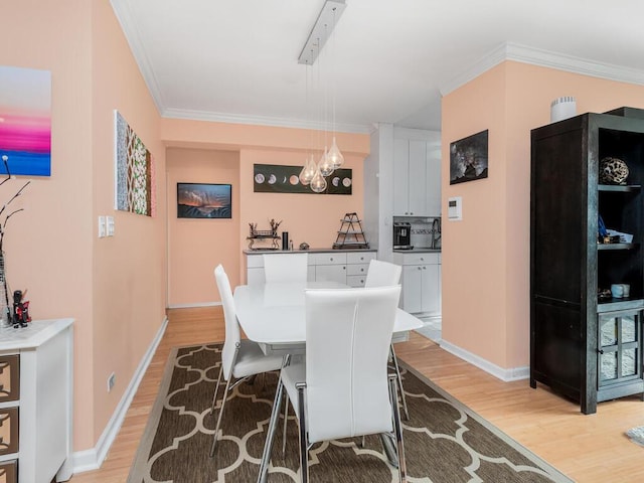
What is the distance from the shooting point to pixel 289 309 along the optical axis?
2.04 m

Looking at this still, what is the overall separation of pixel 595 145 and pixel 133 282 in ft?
11.1

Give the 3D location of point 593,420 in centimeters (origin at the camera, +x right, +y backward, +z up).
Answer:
(171, -218, -113)

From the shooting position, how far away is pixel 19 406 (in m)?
1.35

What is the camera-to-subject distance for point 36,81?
63.1 inches

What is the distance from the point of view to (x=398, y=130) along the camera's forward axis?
492cm

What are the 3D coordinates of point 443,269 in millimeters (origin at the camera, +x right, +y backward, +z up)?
(1222, -3479, -279)

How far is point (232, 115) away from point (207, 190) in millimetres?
1430

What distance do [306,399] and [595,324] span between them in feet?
6.75

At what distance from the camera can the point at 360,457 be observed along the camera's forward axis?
1.82 meters

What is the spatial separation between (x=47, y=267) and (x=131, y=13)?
176 cm

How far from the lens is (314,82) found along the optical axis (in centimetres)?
342

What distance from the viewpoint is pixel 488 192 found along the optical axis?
2898 mm

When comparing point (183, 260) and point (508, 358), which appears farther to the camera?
point (183, 260)

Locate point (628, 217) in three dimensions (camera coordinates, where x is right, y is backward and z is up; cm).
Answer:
(231, -261, 18)

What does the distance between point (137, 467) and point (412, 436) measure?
147 cm

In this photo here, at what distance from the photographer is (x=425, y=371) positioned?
9.57 ft

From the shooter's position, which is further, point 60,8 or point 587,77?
point 587,77

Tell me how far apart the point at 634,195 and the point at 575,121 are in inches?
32.8

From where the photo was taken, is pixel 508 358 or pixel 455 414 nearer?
pixel 455 414

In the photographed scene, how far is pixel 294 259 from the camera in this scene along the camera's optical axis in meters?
3.36

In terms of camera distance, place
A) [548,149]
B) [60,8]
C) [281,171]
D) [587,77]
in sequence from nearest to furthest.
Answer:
[60,8], [548,149], [587,77], [281,171]

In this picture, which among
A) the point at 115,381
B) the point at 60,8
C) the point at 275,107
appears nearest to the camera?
the point at 60,8
